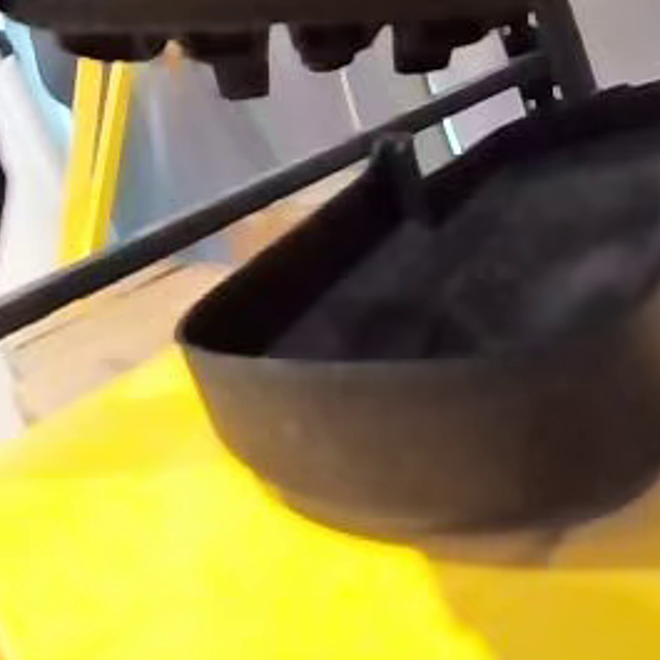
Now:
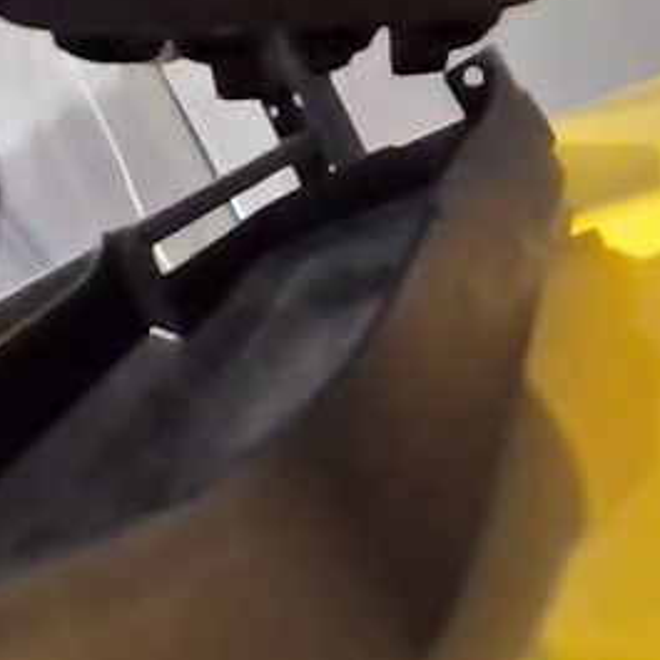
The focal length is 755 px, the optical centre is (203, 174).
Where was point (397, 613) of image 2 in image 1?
[614, 439]
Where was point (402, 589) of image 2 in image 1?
[619, 426]
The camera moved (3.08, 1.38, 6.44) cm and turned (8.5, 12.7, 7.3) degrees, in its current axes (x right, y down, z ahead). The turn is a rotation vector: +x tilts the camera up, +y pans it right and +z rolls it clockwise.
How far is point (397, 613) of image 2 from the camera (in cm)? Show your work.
Match in image 1: (614, 439)
Lens distortion: small
Corrected for the turn = (614, 439) rotated by (-8.5, -12.7, -7.3) degrees = (469, 496)
Disparity in y = 496 - 613 = -117 px
Pixels from centre = 496 - 174 = 322 px
Depth = (focal length × move down - pixels from centre × move ahead) / disparity = (755 × 1.38 - 322 × 6.44) / (-117) = (1041.9 - 2073.68) / (-117) = -1031.78 / (-117) = 8.8 cm
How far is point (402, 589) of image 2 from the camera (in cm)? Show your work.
Match in image 1: (619, 426)
Lens distortion: small
Corrected for the turn = (619, 426) rotated by (-8.5, -12.7, -7.3) degrees = (471, 483)
Disparity in y = 483 - 589 = -106 px
Pixels from centre = 483 - 174 = 309 px
Depth = (focal length × move down - pixels from centre × move ahead) / disparity = (755 × 1.38 - 309 × 6.44) / (-106) = (1041.9 - 1989.96) / (-106) = -948.06 / (-106) = 8.9 cm
